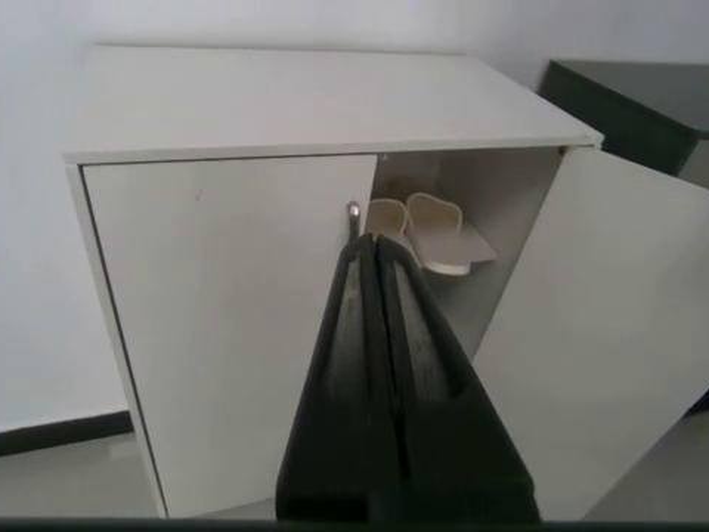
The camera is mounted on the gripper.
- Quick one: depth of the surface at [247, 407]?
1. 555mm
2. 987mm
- 1. 555mm
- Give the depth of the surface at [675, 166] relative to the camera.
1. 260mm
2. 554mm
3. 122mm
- 2. 554mm
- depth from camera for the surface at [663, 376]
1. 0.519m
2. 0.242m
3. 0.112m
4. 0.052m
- 1. 0.519m
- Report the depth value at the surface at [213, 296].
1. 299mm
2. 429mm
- 2. 429mm
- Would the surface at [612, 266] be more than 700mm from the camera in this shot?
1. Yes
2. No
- 2. No
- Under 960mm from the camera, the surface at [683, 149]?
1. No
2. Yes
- 2. Yes
